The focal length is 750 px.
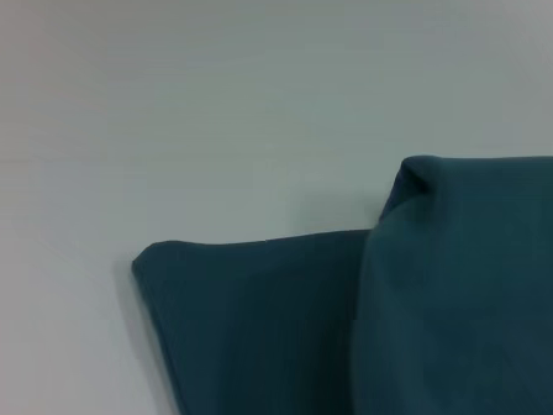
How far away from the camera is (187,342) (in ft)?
0.941

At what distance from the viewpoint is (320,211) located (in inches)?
14.67

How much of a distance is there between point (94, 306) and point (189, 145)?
0.432 ft

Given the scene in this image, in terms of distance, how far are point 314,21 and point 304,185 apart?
8.76 inches

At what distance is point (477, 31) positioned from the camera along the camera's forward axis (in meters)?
0.602

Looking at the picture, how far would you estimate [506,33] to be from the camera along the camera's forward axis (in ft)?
1.988

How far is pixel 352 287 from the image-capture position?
326mm

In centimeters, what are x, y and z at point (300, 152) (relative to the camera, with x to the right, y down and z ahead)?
(1.3, -3.0, 41.5)

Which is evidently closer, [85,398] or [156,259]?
[85,398]

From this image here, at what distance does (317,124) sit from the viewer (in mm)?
444

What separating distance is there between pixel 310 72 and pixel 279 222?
17.1 cm

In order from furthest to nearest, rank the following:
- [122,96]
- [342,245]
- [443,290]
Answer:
[122,96] → [342,245] → [443,290]

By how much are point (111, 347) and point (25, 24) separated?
0.290m

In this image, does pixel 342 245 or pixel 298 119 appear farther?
pixel 298 119

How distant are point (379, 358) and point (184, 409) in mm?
75

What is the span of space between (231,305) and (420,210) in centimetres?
9.8

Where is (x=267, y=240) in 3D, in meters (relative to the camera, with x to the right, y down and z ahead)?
(-0.004, 0.015, 0.346)

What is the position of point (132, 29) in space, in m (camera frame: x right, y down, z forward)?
(-0.097, -0.121, 0.511)

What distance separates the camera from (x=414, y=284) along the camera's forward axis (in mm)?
310

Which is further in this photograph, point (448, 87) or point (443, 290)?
point (448, 87)

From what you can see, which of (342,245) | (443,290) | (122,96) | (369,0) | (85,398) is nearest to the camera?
(85,398)

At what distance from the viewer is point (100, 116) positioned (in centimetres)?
41.4

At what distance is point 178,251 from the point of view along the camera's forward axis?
32.9cm
